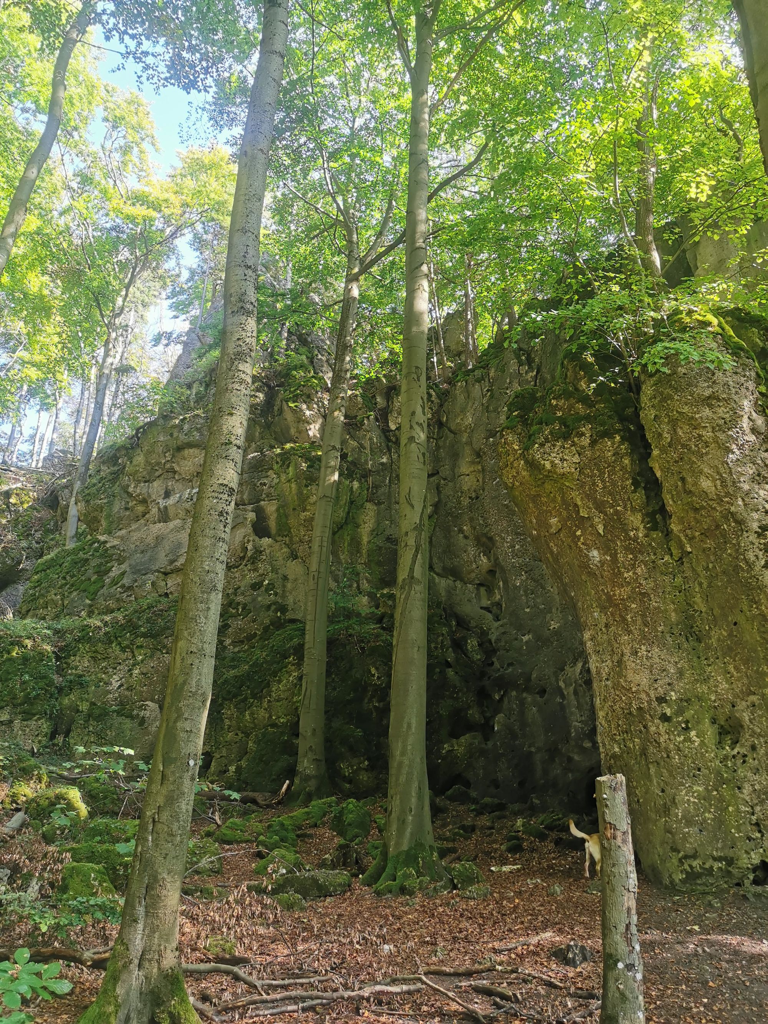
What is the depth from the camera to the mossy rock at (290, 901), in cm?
621.5
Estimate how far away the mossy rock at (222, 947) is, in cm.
482.8
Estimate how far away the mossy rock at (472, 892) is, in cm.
647.3
